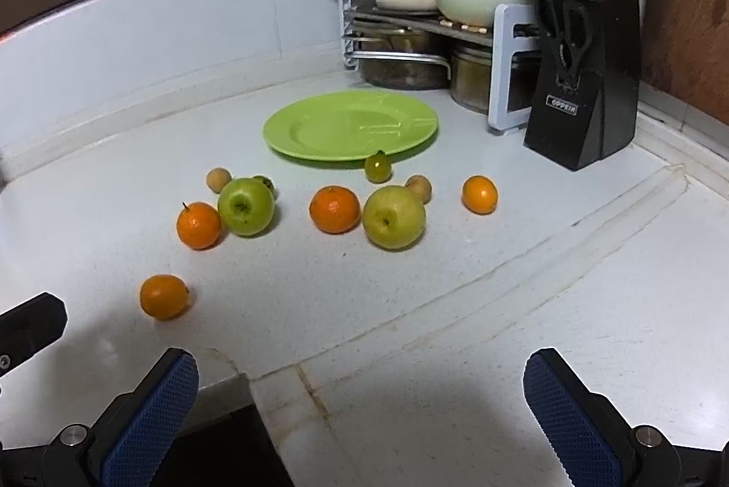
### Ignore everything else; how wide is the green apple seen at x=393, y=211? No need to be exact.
~5 centimeters

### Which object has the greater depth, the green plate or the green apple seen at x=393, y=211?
The green plate

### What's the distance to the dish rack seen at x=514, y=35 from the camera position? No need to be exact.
~41 centimeters

